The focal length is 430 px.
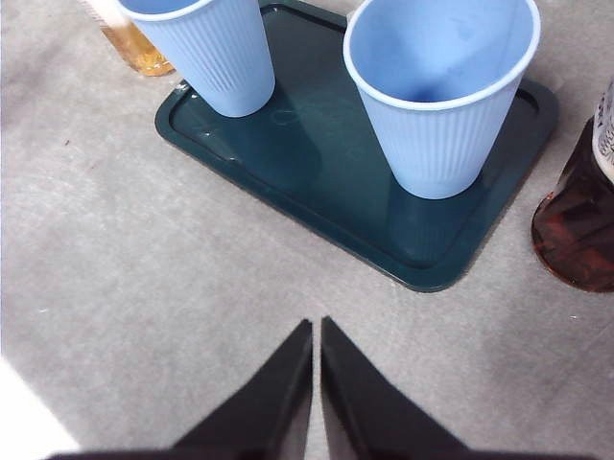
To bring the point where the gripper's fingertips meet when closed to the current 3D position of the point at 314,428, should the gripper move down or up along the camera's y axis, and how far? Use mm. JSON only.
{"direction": "down", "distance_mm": 83}

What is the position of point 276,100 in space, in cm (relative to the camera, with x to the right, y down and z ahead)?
(-3.0, -10.2, 34.1)

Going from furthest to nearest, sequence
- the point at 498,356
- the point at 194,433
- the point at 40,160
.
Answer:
the point at 40,160, the point at 498,356, the point at 194,433

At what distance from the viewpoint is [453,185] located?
0.847 feet

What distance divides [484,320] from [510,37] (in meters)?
0.148

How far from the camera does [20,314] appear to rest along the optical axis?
12.59 inches

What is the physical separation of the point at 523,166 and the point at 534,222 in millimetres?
42

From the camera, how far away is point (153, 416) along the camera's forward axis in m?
0.268

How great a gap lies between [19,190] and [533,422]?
41.4cm

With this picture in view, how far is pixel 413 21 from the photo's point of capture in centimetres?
23.0

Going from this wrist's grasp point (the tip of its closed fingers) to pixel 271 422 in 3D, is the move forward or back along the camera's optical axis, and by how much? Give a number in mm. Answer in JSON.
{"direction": "back", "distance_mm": 50}

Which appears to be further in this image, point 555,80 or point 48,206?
point 48,206

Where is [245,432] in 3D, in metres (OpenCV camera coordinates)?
(-0.011, 0.033, 0.071)

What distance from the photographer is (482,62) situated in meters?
0.236

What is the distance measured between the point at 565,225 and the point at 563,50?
16.5 cm

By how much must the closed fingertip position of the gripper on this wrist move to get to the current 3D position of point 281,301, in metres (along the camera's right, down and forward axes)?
(-0.022, 0.017, 0.155)

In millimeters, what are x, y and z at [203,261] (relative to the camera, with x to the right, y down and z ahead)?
(-77, 23, 302)

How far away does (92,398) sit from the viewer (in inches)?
11.08

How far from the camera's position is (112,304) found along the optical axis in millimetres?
306

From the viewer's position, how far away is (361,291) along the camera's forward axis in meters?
0.269

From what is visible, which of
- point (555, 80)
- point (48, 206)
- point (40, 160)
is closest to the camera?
point (555, 80)

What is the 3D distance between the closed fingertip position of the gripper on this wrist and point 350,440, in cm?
4.5

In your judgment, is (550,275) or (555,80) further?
(555,80)

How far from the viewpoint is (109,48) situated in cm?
41.7

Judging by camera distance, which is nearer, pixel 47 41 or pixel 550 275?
pixel 550 275

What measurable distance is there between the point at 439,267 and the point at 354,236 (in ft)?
0.185

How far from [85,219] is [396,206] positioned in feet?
0.788
